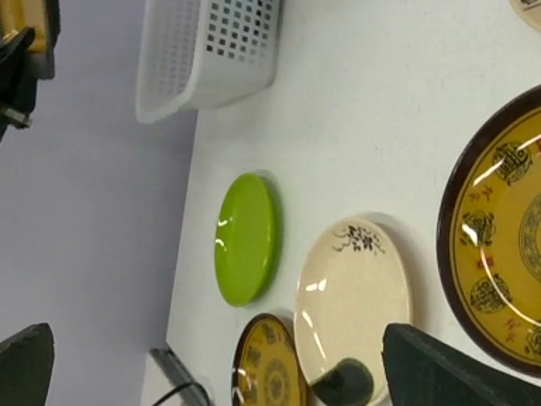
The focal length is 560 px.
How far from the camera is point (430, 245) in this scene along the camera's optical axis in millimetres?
382

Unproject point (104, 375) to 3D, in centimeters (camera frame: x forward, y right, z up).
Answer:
(89.6, -28.0, -29.1)

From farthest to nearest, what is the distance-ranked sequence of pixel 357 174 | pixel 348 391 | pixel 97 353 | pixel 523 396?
pixel 97 353
pixel 357 174
pixel 348 391
pixel 523 396

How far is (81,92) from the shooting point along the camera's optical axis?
82.2 centimetres

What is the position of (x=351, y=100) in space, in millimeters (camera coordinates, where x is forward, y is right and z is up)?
(493, 68, 87)

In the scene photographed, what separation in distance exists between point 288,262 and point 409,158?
0.185m

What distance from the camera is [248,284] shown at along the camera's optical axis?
608mm

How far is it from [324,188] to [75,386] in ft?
2.014

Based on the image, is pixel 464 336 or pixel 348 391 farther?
pixel 348 391

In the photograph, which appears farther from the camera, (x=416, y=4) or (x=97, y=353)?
(x=97, y=353)

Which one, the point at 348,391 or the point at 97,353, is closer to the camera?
the point at 348,391

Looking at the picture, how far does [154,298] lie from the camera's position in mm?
906

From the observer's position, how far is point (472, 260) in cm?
34.0

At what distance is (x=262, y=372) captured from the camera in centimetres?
56.2

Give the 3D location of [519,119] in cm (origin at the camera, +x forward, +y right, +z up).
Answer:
(32.2, 13.7, 4.6)

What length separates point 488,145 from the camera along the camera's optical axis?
33.8 centimetres

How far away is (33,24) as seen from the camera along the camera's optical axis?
552 mm

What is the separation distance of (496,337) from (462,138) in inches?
5.15

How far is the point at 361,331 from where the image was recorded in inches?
17.03

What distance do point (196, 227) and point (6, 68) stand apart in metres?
0.346

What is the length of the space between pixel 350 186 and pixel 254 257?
0.172m

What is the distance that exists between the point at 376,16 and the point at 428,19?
67 mm

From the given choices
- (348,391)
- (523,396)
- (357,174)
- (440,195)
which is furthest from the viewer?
(357,174)
